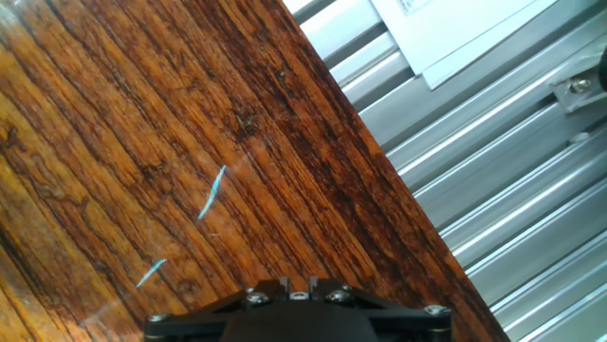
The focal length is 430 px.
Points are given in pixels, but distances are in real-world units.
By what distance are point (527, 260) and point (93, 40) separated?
37.5 cm

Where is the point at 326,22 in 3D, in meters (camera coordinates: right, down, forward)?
(0.015, -0.108, 0.321)

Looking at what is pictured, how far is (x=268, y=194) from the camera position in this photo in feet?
1.09

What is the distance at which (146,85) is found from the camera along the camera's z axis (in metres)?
0.32

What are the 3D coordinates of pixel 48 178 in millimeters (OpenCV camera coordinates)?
(-191, 8, 320)

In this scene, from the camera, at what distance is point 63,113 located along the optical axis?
1.036 feet

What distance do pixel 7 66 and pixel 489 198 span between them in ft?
1.24

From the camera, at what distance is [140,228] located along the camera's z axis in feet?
1.07

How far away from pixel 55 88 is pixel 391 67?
0.25 m

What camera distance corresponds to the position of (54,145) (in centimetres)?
31.8

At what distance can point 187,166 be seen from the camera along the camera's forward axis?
32.5cm

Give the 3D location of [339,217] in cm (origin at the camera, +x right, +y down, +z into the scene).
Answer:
(2.6, 3.9, 33.6)

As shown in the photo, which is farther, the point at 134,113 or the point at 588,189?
the point at 588,189

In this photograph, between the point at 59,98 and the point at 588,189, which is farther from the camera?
the point at 588,189

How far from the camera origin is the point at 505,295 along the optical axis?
35.1 centimetres

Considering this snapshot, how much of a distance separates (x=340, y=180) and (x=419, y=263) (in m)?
0.09

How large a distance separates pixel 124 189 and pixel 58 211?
2.03 inches

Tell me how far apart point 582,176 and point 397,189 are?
151 mm

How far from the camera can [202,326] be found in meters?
0.12

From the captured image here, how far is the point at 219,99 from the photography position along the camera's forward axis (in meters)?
0.32

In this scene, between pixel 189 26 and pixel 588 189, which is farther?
pixel 588 189
